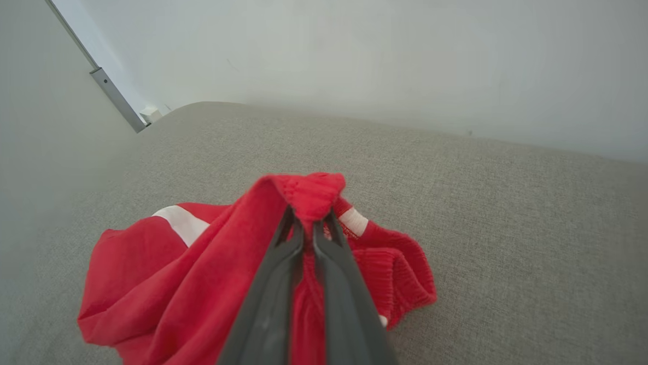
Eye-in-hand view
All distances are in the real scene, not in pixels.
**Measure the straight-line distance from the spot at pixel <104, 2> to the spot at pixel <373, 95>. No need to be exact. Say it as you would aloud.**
Eighty-one centimetres

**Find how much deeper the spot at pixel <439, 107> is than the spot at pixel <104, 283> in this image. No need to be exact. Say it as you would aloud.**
Twenty-eight centimetres

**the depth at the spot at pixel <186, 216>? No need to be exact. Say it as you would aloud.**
Twenty-five centimetres

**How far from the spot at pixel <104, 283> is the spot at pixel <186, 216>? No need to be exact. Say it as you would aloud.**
Nine centimetres

